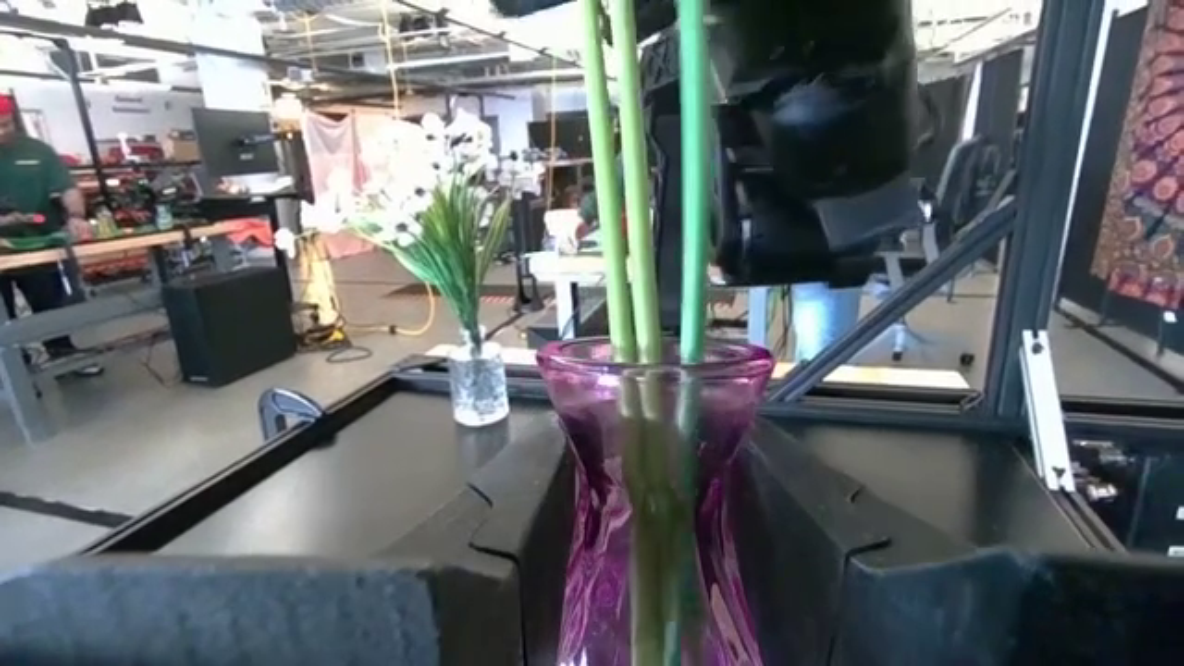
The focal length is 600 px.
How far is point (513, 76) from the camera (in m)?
4.411
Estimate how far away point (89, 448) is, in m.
2.632
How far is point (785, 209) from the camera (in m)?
0.230
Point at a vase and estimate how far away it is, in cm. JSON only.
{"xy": [474, 363], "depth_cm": 66.8}
